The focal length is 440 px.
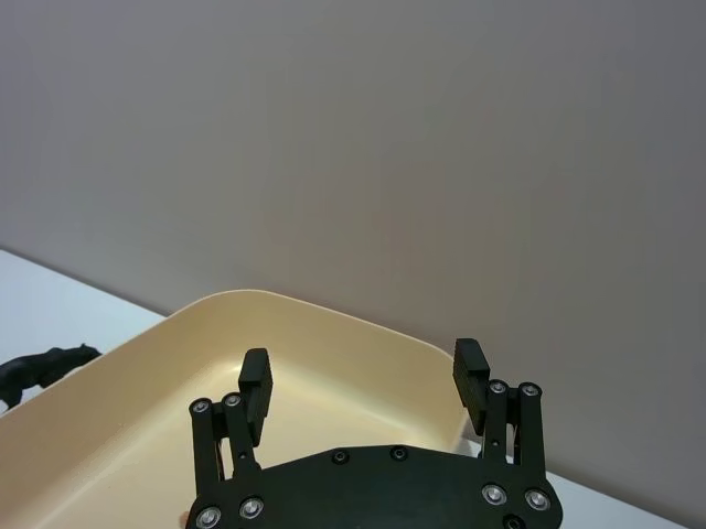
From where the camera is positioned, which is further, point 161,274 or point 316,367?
point 161,274

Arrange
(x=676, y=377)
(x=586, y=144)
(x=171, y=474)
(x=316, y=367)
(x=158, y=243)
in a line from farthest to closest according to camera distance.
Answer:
(x=158, y=243)
(x=316, y=367)
(x=171, y=474)
(x=676, y=377)
(x=586, y=144)

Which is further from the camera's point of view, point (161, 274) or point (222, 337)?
point (161, 274)

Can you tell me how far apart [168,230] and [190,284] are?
0.06 m

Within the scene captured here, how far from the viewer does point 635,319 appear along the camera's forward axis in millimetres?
266

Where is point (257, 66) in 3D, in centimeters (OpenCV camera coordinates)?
(-7.2, -14.6, 31.7)

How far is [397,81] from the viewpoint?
0.28 metres

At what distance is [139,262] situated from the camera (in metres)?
0.49

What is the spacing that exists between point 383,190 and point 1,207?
54.9cm

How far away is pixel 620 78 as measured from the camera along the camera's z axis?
0.732 feet

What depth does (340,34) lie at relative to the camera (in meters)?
0.28

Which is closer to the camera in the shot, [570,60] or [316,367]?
[570,60]

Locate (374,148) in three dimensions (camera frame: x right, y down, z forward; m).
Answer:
(0.013, -0.081, 0.302)

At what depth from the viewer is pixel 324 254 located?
360 millimetres

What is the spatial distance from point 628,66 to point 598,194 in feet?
0.22

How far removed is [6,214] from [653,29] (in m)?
0.71

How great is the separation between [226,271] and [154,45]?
0.671 ft

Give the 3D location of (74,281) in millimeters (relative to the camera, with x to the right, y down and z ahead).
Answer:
(-355, 22, 543)

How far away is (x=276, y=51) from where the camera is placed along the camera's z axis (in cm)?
30.6

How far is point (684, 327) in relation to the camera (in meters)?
0.26

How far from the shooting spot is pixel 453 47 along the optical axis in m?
0.25

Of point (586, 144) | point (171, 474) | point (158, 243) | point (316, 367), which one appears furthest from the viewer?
point (158, 243)

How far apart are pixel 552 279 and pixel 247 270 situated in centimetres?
26.5
